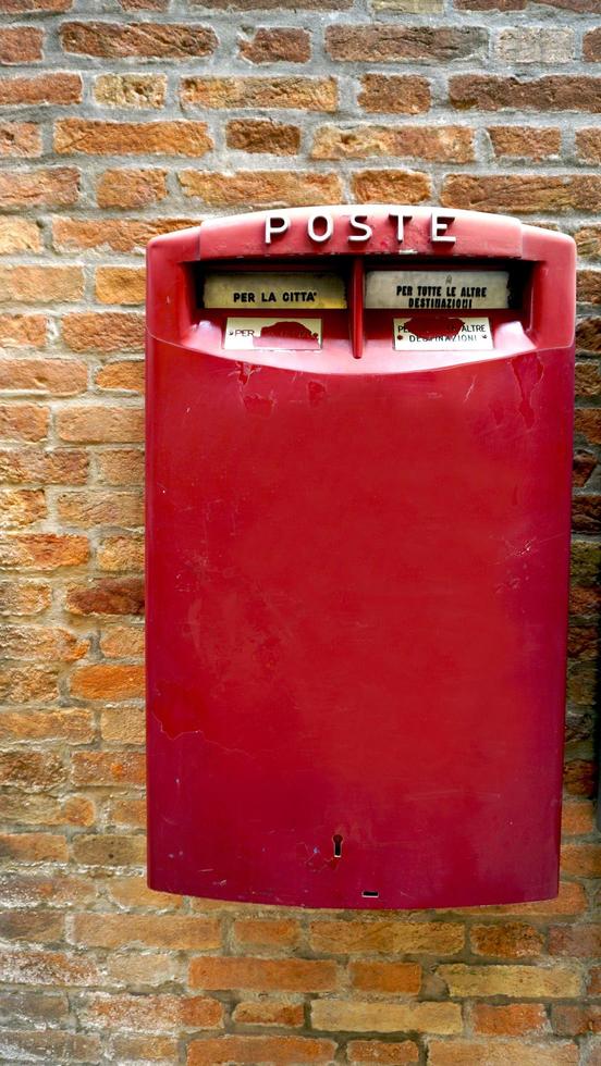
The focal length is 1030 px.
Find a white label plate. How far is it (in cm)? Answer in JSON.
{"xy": [437, 289], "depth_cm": 122.9}
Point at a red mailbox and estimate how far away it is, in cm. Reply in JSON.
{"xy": [359, 554], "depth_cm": 121.4}
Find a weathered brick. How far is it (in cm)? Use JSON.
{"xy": [394, 143], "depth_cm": 152.1}
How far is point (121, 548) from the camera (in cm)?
156.9
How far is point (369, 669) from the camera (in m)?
1.22
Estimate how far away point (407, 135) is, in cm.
152.0
